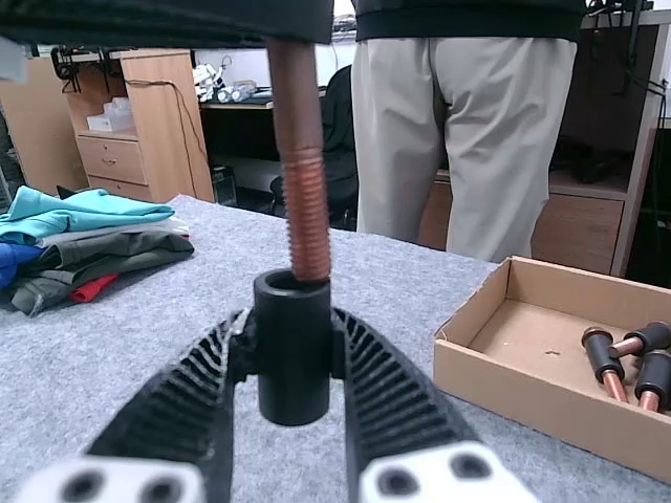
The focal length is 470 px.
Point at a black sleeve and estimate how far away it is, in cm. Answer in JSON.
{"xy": [291, 351], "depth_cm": 11.5}
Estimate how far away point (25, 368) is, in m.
0.394
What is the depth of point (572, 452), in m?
0.273
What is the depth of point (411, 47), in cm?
71.3
